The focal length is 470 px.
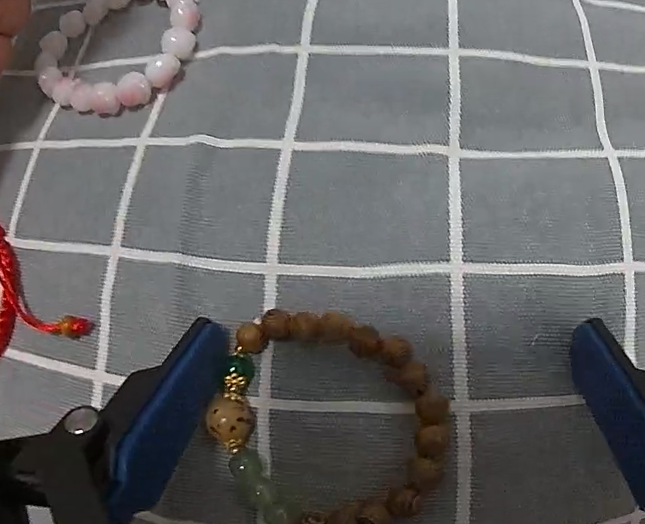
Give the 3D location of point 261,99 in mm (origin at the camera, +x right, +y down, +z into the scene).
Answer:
(-20, -49, 136)

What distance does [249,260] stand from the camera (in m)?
0.12

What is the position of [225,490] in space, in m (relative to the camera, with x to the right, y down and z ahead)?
(-0.027, 0.058, 0.107)

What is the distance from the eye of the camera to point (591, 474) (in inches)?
3.67

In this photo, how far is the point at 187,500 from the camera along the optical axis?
4.23 inches

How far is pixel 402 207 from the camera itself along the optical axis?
121 mm

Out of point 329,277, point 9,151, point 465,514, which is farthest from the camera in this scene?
point 9,151

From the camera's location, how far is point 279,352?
0.377 ft

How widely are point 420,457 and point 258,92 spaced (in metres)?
0.11

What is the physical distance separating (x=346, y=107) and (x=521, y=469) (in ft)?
0.36

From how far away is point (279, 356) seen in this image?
115 mm

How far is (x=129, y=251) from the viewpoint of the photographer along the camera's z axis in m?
0.13

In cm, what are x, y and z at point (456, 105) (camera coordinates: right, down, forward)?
(3.9, -4.6, 12.7)

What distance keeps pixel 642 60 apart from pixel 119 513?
191mm

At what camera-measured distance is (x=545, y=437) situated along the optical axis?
0.323 ft

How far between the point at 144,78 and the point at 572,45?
14.6 cm

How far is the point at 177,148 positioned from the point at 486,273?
9.7cm

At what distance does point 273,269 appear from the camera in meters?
0.12

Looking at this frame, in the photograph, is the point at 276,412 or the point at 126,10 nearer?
the point at 276,412

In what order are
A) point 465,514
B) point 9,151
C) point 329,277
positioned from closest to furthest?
point 465,514 < point 329,277 < point 9,151

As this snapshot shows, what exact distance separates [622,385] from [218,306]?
97 millimetres

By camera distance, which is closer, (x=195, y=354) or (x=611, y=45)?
(x=195, y=354)

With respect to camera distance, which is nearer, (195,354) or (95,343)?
(195,354)
